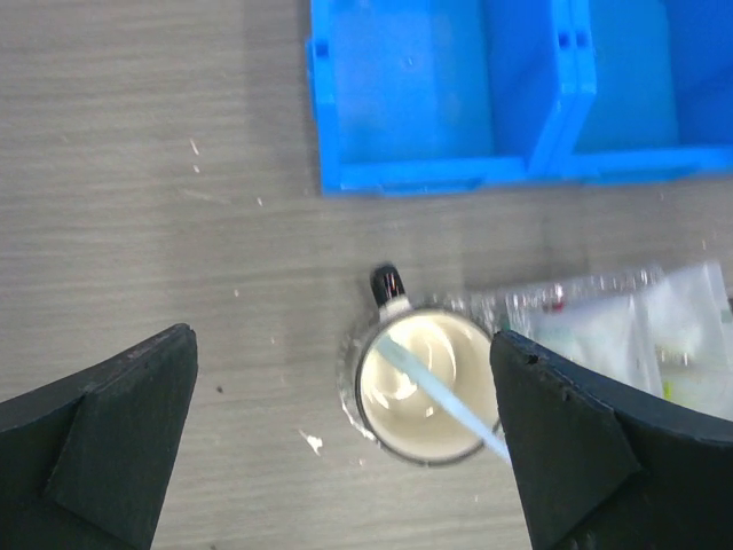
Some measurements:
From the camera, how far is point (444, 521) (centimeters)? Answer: 37.2 cm from the camera.
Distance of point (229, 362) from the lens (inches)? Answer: It's roughly 14.6 in from the lens.
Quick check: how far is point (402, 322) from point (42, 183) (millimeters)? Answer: 301 mm or so.
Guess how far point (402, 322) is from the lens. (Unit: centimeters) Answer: About 28.2 cm.
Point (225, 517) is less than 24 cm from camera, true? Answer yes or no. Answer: no
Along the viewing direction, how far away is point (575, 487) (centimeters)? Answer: I'd say 9.4 cm.
